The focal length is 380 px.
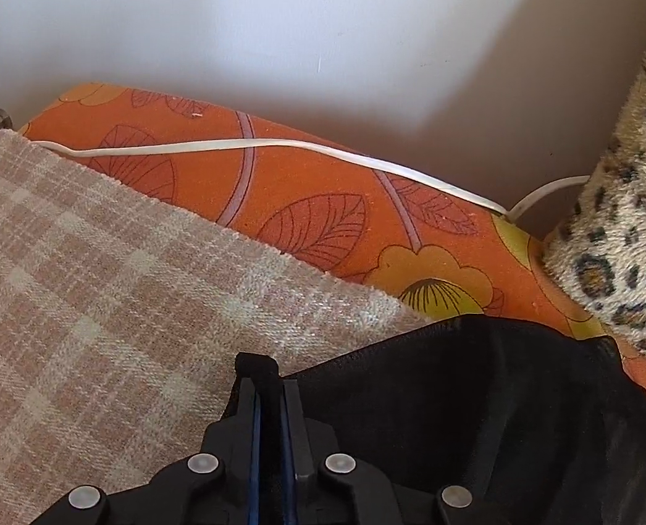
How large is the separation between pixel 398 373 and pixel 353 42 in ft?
0.692

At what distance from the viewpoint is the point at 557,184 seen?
188 mm

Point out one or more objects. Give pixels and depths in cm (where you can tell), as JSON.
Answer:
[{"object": "white cord", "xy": [236, 144]}, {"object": "garment", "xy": [475, 417], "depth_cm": 11.7}, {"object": "orange floral sheet", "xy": [321, 194], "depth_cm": 18.5}]

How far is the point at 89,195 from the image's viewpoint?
16.5cm

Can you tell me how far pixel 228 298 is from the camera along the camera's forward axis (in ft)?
0.478

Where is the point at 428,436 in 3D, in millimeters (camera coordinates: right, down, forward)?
(37, 57, 115)

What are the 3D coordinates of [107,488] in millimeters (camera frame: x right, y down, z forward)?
(-72, 78, 98)

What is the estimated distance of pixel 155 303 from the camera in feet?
0.458

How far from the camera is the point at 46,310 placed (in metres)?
0.129

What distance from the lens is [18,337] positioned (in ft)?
0.393

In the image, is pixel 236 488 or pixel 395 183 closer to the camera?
pixel 236 488

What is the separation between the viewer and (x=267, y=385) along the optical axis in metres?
0.111

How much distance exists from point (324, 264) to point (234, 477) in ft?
0.347

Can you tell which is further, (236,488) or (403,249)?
(403,249)

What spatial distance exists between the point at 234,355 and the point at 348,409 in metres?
0.046

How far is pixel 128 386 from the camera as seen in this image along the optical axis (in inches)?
4.72

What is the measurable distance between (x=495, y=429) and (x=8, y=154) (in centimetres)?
29.2

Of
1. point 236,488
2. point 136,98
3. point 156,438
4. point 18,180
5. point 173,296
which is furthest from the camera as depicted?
point 136,98
